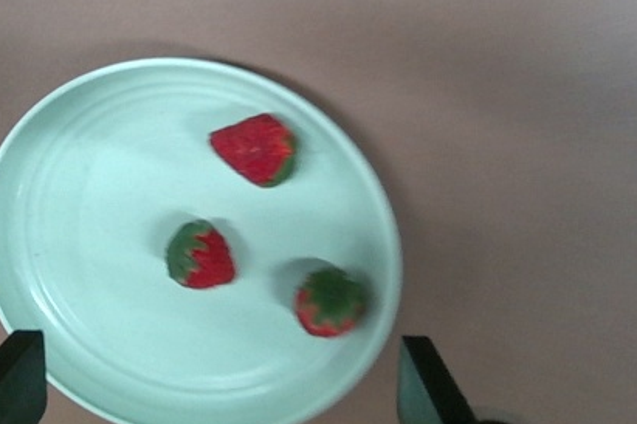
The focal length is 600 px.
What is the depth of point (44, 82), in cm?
28.8
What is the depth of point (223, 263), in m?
0.281
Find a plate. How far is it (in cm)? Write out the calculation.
Position in the image: (87, 214)
Endpoints: (54, 91), (327, 408)
Size in pixels = √((327 - 54)² + (408 - 91)²) = 418 px
Actual size ≈ 19.9 cm
Depth = focal length × actual size / size in pixels = 600 × 19.9 / 418 = 28.6 cm
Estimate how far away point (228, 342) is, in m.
0.312
